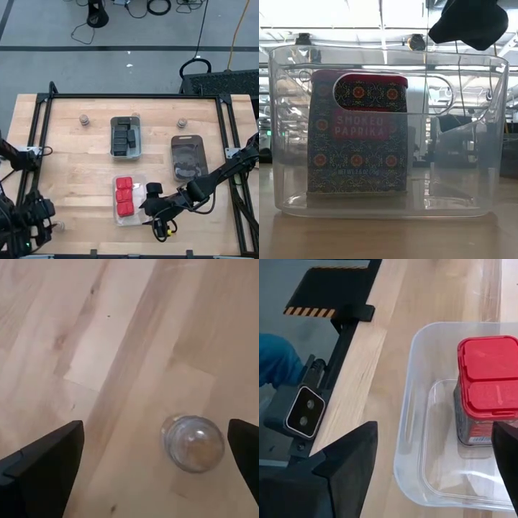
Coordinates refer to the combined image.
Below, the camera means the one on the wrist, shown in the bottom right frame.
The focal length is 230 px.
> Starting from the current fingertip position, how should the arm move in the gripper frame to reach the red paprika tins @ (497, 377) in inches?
right: 1.8, up: 0.3, forward: 2.2
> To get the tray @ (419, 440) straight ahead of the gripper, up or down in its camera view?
down
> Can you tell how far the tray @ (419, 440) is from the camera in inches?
9.3
